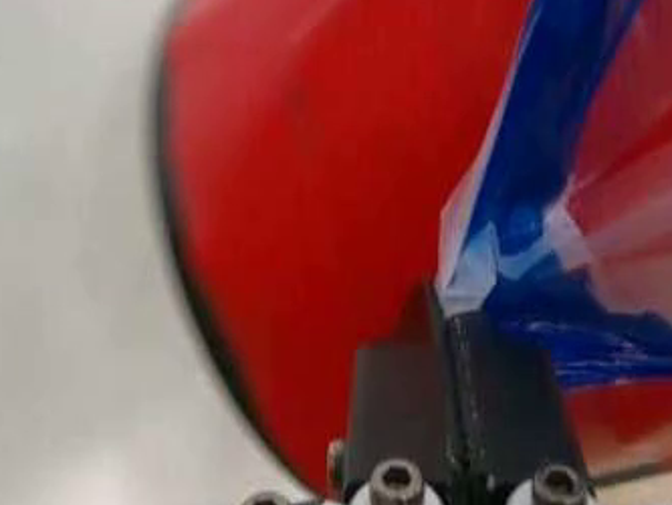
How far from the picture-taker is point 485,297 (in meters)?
0.127

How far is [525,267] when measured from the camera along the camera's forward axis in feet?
0.405

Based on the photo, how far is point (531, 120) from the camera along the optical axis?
0.395 feet

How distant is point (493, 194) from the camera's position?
12.7 cm

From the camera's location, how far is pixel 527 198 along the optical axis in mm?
124

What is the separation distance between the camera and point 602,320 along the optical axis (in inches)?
4.75

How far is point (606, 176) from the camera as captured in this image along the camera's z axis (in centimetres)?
11.9
